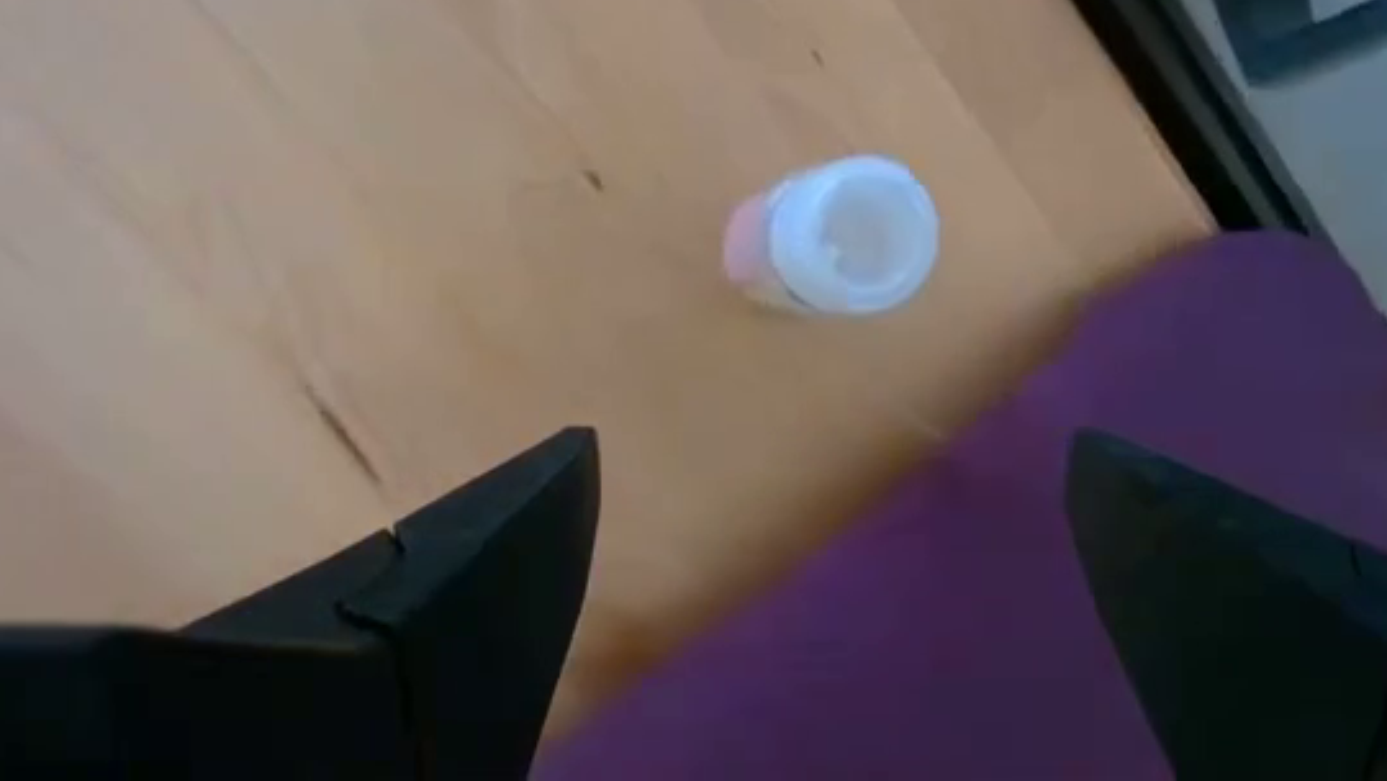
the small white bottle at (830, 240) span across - 3 cm
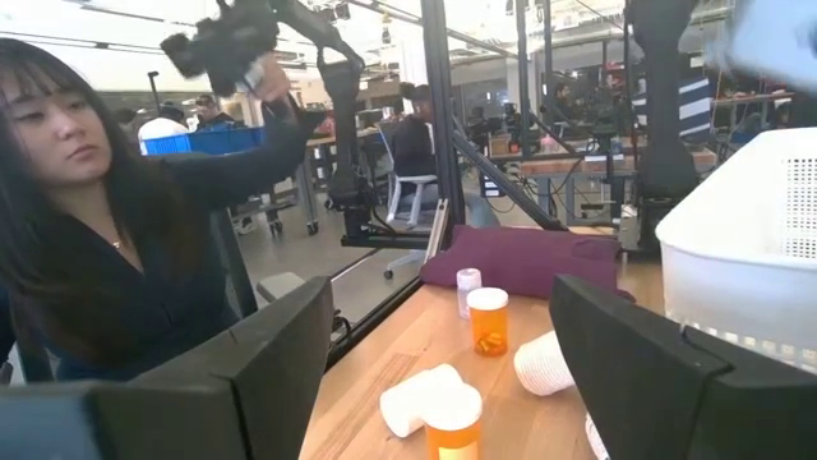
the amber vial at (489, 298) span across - 4 cm
